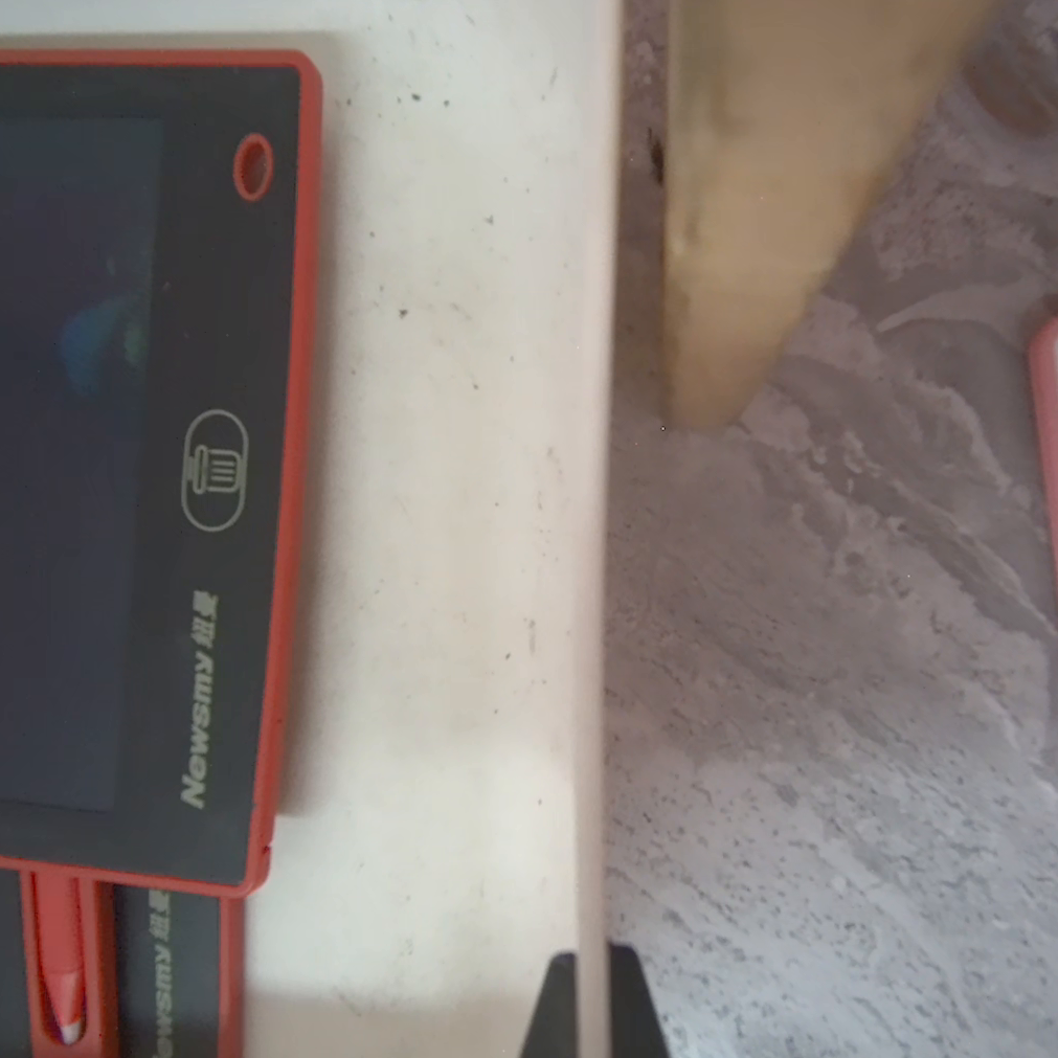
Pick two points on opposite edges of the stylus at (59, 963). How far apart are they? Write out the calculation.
Physical size ≈ 3.2 cm
Opposite edges: (56, 875), (63, 1043)
Size in pixels = √((63 − 56)² + (1043 − 875)²) = 168 px
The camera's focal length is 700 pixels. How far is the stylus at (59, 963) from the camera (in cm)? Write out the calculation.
Depth = focal length × physical size ÷ size in pixels = 700 × 3.2 ÷ 168 = 13.3 cm
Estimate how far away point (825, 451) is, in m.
0.13
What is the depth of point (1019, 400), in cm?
13.0
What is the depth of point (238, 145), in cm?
12.0
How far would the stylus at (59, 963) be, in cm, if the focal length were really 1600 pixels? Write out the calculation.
Depth = focal length × physical size ÷ size in pixels = 1600 × 3.2 ÷ 168 = 30.5 cm
